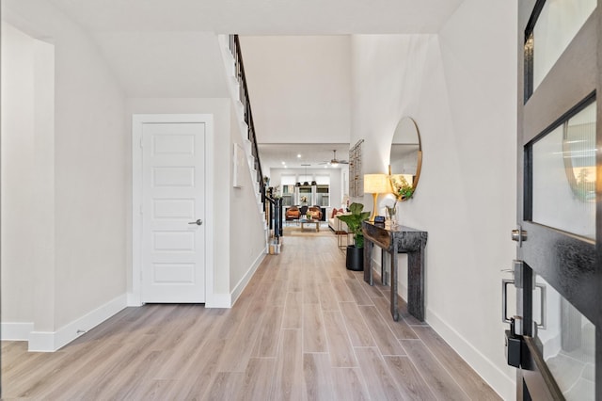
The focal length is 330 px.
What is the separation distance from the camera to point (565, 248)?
0.88 m

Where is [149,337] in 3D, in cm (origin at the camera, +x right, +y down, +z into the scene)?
(-127, 115, 276)

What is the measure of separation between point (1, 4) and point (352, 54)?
7.73 metres

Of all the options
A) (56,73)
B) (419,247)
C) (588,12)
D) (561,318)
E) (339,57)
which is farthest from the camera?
(339,57)

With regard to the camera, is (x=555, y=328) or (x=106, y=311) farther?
(x=106, y=311)

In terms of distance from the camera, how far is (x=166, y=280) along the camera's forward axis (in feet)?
11.7

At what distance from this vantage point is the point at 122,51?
121 inches

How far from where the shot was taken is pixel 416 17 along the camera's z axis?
2553mm

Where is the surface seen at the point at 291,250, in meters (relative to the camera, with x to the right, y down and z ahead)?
(-0.22, 1.10, 7.21)

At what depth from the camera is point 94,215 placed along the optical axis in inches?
118

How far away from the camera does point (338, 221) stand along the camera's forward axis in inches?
373

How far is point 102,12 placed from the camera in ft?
8.30

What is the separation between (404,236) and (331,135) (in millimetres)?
5025

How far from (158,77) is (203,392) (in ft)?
9.37

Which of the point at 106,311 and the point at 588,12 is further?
the point at 106,311

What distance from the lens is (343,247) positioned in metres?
7.73

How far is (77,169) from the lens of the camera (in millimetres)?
2766

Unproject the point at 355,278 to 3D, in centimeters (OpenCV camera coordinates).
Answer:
(78, 112, 476)

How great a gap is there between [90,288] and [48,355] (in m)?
0.61

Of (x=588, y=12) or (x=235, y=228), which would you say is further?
(x=235, y=228)

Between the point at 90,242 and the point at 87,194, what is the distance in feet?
1.41

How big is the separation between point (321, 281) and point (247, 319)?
62.8 inches

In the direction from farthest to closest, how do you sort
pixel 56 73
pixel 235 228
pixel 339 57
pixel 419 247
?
pixel 339 57, pixel 235 228, pixel 419 247, pixel 56 73
